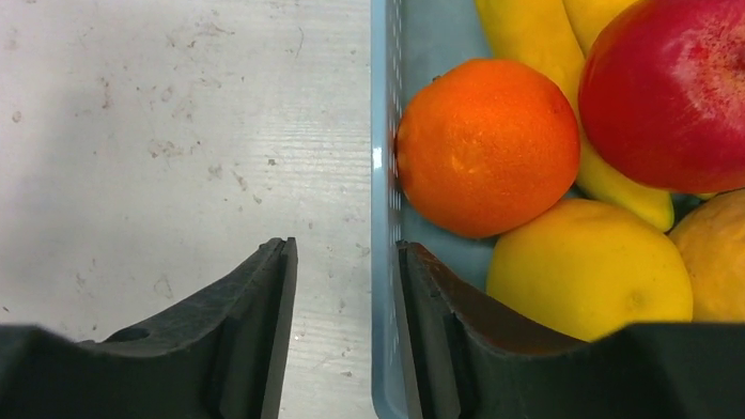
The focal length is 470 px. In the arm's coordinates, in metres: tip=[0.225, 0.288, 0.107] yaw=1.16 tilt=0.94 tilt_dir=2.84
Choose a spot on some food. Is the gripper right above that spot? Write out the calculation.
Food: at (698, 81)
Where the gripper would land: (373, 238)
Error right in the picture ≈ 0.108 m
Error up in the picture ≈ 0.052 m
Picture right, in the arm's axes = (cos(yaw), sin(yaw)) = (cos(1.16), sin(1.16)) = (0.399, 0.917)
Picture up, in the arm's axes = (-sin(yaw), cos(yaw)) = (-0.917, 0.399)
Move = error right · picture right + error up · picture up = 0.108 · (0.399, 0.917) + 0.052 · (-0.917, 0.399) = (-0.005, 0.120) m
Target = tip + move = (0.225, 0.288) + (-0.005, 0.120) = (0.220, 0.408) m
Distance to move = √((-0.005)² + 0.120²) = 0.120 m
Lined up (within 0.02 m)? 0.120 ≥ 0.02, so no
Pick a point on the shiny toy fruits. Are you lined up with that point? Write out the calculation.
Shiny toy fruits: at (485, 145)
Where the gripper would land: (373, 238)
Error right in the picture ≈ 0.048 m
Error up in the picture ≈ 0.036 m
Picture right, in the arm's axes = (cos(yaw), sin(yaw)) = (cos(1.16), sin(1.16)) = (0.399, 0.917)
Picture up, in the arm's axes = (-sin(yaw), cos(yaw)) = (-0.917, 0.399)
Move = error right · picture right + error up · picture up = 0.048 · (0.399, 0.917) + 0.036 · (-0.917, 0.399) = (-0.014, 0.058) m
Target = tip + move = (0.225, 0.288) + (-0.014, 0.058) = (0.211, 0.346) m
Distance to move = √((-0.014)² + 0.058²) = 0.060 m
Lined up (within 0.02 m)? 0.060 ≥ 0.02, so no
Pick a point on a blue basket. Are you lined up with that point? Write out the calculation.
Blue basket: at (382, 65)
Where the gripper would land: (373, 238)
Error right in the picture ≈ 0.011 m
Error up in the picture ≈ 0.066 m
Picture right, in the arm's axes = (cos(yaw), sin(yaw)) = (cos(1.16), sin(1.16)) = (0.399, 0.917)
Picture up, in the arm's axes = (-sin(yaw), cos(yaw)) = (-0.917, 0.399)
Move = error right · picture right + error up · picture up = 0.011 · (0.399, 0.917) + 0.066 · (-0.917, 0.399) = (-0.056, 0.036) m
Target = tip + move = (0.225, 0.288) + (-0.056, 0.036) = (0.169, 0.324) m
Distance to move = √((-0.056)² + 0.036²) = 0.067 m
Lined up (within 0.02 m)? 0.067 ≥ 0.02, so no
